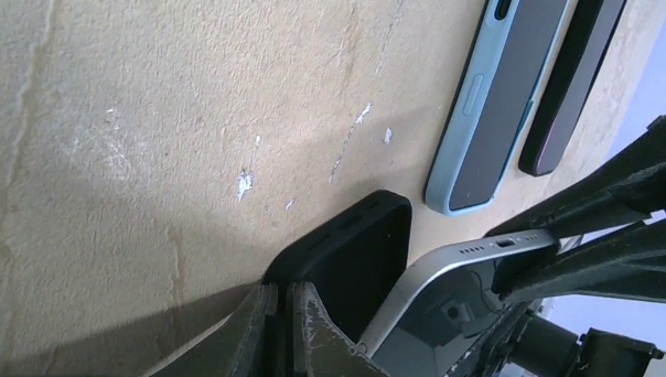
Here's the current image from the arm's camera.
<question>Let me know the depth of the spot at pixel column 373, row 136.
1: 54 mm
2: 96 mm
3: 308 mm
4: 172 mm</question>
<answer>4</answer>
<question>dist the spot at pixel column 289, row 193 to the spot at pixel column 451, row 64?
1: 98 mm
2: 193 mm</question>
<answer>1</answer>
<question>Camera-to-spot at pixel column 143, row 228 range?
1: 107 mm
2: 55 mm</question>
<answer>1</answer>
